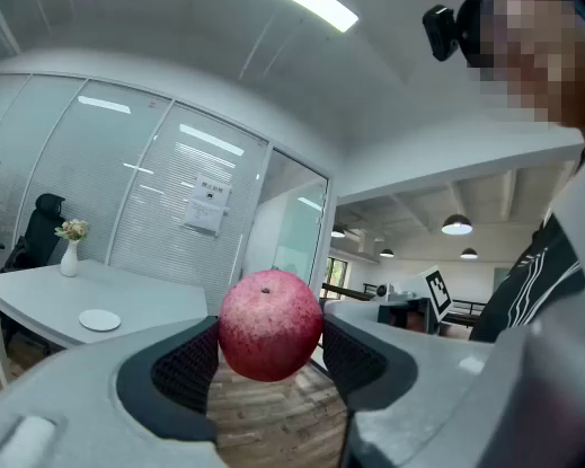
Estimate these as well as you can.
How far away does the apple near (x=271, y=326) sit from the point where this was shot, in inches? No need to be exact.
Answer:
3 inches
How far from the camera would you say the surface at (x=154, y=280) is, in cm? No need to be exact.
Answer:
106 centimeters
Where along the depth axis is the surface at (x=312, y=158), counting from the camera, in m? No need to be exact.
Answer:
2.13 meters
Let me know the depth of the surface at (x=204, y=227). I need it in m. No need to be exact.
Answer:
1.38 meters
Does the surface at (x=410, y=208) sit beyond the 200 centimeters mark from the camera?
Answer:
yep
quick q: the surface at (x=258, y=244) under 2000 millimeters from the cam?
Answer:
yep
